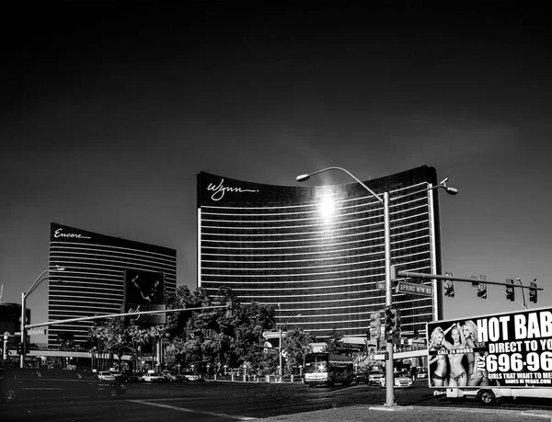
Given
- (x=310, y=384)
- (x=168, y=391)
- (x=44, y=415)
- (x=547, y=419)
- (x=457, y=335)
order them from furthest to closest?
1. (x=310, y=384)
2. (x=168, y=391)
3. (x=457, y=335)
4. (x=44, y=415)
5. (x=547, y=419)

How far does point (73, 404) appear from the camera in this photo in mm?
29078

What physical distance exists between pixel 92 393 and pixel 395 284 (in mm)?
15797

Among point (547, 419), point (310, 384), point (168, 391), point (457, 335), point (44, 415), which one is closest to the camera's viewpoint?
point (547, 419)

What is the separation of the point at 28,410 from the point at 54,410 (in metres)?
1.06

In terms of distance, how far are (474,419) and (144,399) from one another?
67.7ft

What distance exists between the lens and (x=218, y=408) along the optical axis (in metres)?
28.8

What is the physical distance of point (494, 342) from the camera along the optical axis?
2723 centimetres

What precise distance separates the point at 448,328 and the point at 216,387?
34.1 m

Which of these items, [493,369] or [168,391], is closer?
[493,369]

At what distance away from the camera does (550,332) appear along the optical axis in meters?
24.7

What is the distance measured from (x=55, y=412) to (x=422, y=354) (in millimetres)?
49865

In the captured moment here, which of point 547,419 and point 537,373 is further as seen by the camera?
point 537,373

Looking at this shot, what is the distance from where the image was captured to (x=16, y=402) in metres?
28.6

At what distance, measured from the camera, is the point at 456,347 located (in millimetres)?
29141

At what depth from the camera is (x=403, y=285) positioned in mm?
28297

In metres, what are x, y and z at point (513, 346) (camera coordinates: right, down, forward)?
(9.97, 5.67, 26.33)

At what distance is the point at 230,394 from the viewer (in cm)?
4212

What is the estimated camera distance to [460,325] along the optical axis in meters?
29.1

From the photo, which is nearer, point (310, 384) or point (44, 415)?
point (44, 415)

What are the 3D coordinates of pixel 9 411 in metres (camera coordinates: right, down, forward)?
(-10.86, 8.18, 25.59)

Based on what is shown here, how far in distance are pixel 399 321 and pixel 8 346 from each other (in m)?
40.7

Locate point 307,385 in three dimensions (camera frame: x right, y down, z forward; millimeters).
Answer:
(3258, 17944, 64438)
